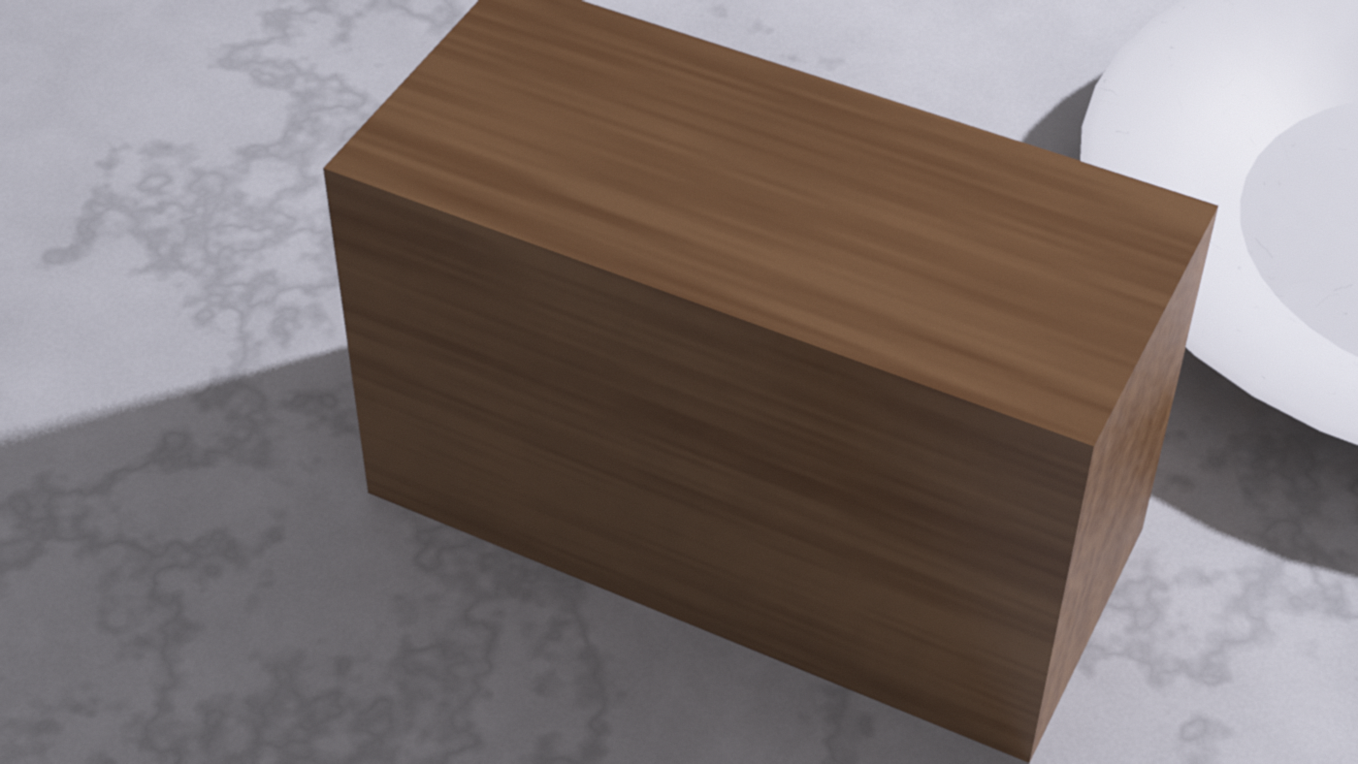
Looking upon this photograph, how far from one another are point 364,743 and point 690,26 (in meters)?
0.21

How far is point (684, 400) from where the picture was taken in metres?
0.39

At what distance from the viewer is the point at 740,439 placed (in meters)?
0.39

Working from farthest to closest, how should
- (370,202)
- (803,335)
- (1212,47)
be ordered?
1. (1212,47)
2. (370,202)
3. (803,335)

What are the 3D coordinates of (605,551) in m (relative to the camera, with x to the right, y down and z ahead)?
(-0.014, 0.031, 0.432)

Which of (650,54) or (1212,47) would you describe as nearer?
(650,54)

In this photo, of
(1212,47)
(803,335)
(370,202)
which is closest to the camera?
(803,335)

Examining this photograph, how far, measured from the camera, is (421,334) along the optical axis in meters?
0.41

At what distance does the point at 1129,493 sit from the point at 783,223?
0.270ft

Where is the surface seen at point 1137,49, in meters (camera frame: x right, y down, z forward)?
(0.103, -0.075, 0.525)

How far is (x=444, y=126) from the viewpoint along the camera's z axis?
40.3cm

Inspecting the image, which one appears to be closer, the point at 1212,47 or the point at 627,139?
the point at 627,139

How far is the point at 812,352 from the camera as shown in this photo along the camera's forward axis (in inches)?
14.51

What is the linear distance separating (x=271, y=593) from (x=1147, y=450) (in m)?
0.16

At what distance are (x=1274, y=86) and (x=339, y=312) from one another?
217 millimetres

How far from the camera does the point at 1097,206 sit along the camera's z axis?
1.279ft

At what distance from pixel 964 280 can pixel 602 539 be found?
3.61 inches

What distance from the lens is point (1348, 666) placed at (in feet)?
1.41

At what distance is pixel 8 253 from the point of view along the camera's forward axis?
1.649ft

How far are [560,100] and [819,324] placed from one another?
0.07 meters

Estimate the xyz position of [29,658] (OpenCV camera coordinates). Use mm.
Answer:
(-119, 51, 429)

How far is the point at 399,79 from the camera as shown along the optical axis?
54.4 cm

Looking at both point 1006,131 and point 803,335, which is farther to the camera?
point 1006,131
